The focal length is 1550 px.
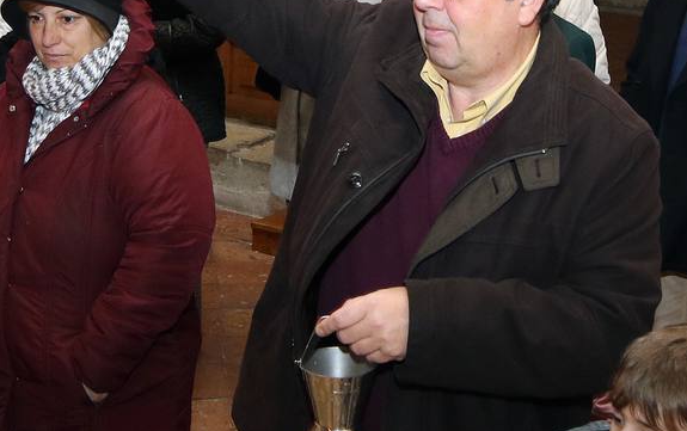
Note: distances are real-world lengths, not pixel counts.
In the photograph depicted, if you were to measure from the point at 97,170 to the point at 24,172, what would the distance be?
0.17 metres

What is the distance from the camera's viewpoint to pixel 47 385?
337 cm

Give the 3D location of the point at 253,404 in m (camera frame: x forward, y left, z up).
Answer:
(2.82, 0.16, -0.33)

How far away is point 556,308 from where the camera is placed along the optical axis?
2521 mm

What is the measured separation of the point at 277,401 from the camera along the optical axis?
9.06 feet

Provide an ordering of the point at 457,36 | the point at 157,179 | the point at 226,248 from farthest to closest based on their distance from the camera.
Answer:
the point at 226,248 → the point at 157,179 → the point at 457,36

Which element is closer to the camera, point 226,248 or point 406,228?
point 406,228

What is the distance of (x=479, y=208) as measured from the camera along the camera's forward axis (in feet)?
8.22

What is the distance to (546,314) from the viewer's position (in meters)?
2.51

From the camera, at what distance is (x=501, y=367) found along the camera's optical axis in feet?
8.22

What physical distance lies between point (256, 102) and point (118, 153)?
4.85 meters

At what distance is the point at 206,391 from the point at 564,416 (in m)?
2.79

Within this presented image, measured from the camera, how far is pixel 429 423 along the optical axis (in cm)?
264

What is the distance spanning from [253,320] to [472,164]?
58 cm

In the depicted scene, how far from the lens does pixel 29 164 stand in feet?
11.0

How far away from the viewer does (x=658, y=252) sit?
2610mm

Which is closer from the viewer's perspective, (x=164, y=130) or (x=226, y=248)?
(x=164, y=130)

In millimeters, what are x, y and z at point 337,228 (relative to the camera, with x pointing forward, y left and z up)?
(2573, 9, -21)

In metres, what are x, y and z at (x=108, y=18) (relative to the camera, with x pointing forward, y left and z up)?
(3.29, 0.49, 0.41)

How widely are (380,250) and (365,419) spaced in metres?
0.29

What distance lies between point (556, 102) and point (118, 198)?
1107mm

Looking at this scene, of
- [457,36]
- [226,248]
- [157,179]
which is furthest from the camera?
[226,248]
